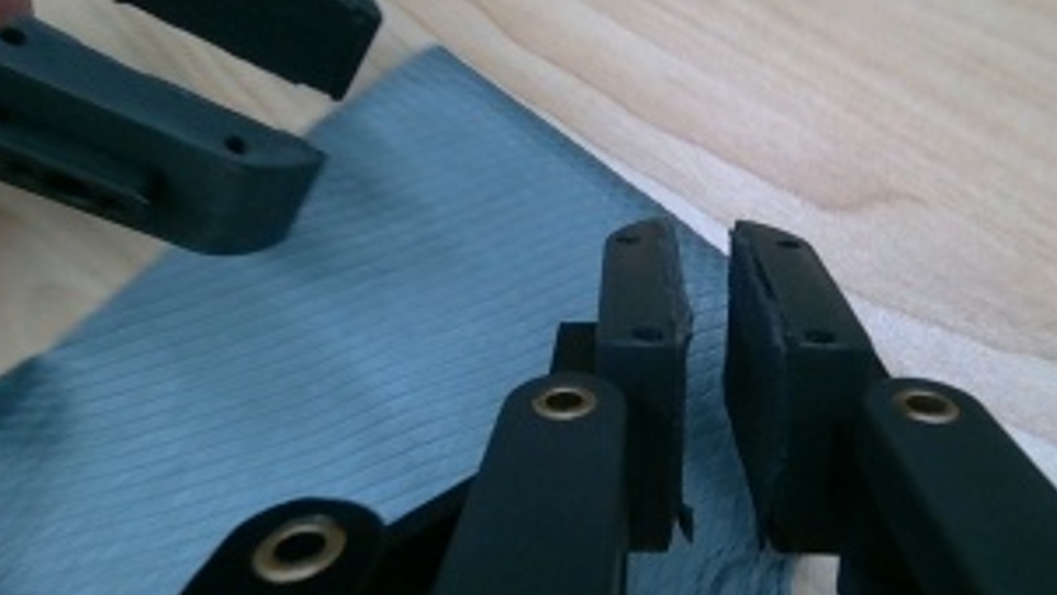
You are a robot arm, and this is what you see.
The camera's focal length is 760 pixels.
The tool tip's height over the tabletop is 1.0 in.
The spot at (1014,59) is 0.0 in above the tabletop.
